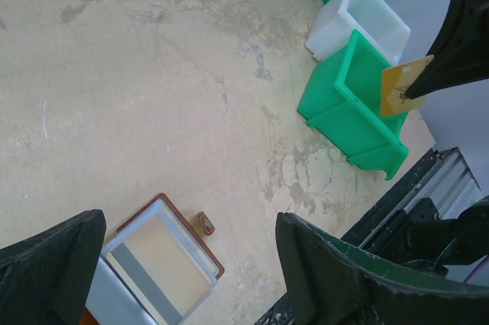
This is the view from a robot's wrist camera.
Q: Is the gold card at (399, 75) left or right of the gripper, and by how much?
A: 24.5 centimetres to the right
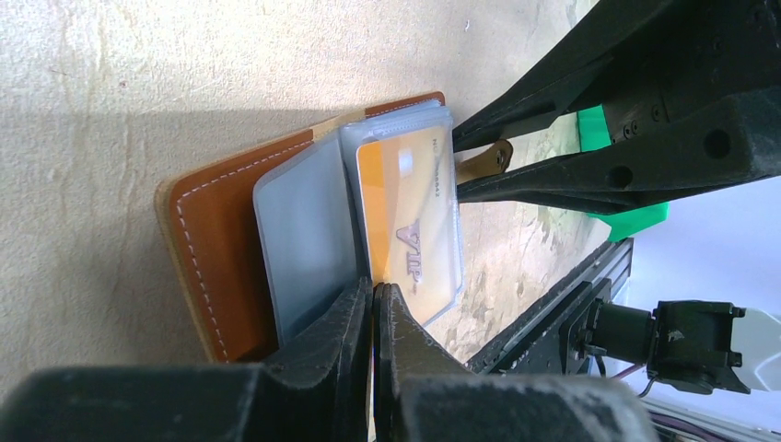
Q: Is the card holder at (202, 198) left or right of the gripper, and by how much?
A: 4.2 centimetres to the left
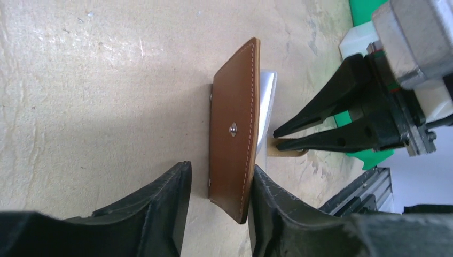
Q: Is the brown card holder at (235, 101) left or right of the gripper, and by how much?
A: 1.1 centimetres to the right
